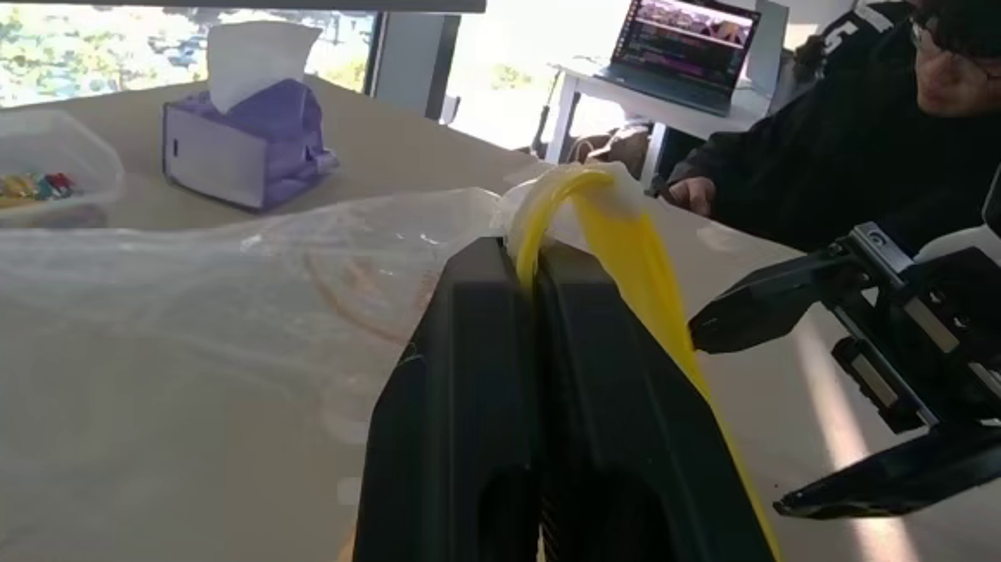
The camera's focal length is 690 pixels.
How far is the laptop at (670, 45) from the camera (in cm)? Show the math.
Physical size ≈ 28.7 cm
Endpoints: (620, 31), (741, 65)
Size in the image = √((741 - 620)² + (65 - 31)²) = 126 px
Depth = focal length × physical size / size in the image = 690 × 28.7 / 126 = 157.2 cm
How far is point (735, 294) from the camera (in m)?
0.267
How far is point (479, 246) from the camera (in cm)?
9.0
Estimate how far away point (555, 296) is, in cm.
7.5
